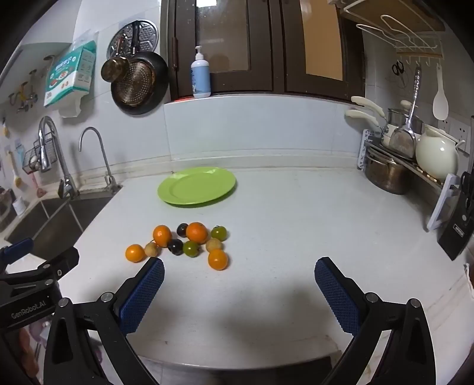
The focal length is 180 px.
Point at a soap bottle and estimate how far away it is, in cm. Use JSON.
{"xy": [200, 67], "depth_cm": 43.5}
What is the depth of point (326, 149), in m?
0.589
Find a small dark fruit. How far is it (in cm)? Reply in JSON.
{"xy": [181, 229], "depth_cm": 32.6}
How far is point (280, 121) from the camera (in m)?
0.539
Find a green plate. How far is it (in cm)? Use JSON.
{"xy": [198, 185], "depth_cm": 51.0}
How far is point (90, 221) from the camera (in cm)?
38.9
